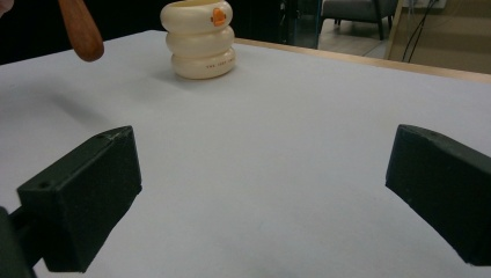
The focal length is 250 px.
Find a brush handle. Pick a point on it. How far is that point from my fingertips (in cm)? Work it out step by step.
Where the fingertips would meet: at (264, 153), depth ≈ 11.2 cm
Brush handle: at (83, 35), depth ≈ 24.8 cm
Forward = object depth - fingertip depth = 24.8 - 11.2 = 13.6 cm
Right of the fingertips ≈ -16.9 cm
Down from the fingertips ≈ -10.9 cm
Total distance = √(forward² + right² + down²) = √(13.6² + (-16.9)² + (-10.9)²) = 24.3 cm
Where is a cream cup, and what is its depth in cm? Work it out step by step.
Position in the image: (191, 16)
Opposite edges: (160, 17), (232, 17)
Apparent size = 232 - 160 = 72 px
Actual size ≈ 9.9 cm
Depth = focal length · actual size / apparent size = 250 · 9.9 / 72 = 34.4 cm
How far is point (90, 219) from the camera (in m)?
0.064
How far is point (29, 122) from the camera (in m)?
0.305
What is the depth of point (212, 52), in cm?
35.9
